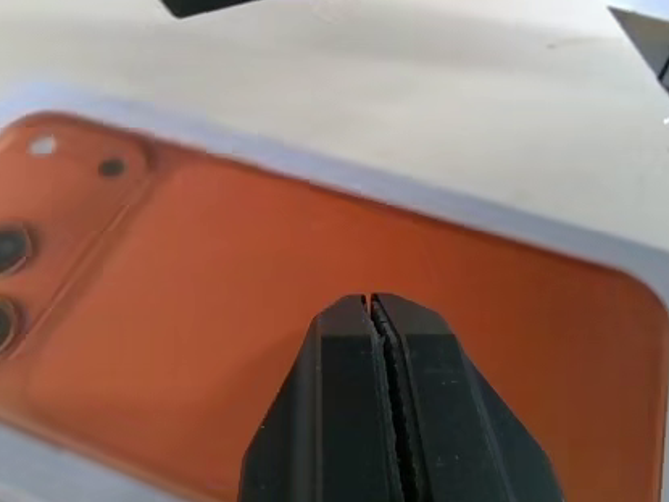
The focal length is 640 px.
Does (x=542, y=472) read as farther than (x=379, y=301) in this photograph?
No

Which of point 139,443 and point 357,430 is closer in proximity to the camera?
point 357,430

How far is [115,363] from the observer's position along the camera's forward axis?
0.108 meters

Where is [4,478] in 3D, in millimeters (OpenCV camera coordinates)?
(-53, 36, 98)

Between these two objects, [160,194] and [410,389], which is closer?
[410,389]

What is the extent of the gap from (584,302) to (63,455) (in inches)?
3.76

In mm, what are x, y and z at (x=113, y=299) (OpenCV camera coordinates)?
(-42, 9, 118)

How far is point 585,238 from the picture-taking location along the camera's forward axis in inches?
5.23

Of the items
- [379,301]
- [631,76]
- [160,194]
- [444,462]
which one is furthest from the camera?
[631,76]

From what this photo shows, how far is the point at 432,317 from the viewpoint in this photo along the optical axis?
8.3 centimetres

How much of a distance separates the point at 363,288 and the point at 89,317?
0.167 feet

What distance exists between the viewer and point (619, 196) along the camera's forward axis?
0.721ft

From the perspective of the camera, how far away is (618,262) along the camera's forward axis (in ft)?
0.426

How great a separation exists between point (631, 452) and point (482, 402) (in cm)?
5.1

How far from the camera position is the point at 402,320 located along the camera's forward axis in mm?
81

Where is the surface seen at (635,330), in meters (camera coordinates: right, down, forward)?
(0.056, 0.015, 0.119)

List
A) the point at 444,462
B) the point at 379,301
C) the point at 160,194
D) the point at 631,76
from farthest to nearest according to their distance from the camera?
the point at 631,76 > the point at 160,194 > the point at 379,301 > the point at 444,462

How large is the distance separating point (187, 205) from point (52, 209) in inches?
1.14

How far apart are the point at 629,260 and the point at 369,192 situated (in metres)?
0.055

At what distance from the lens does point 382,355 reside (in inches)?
2.95

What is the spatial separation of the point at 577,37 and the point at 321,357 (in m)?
0.302

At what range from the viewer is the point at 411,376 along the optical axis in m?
0.070

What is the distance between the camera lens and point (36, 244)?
0.127m
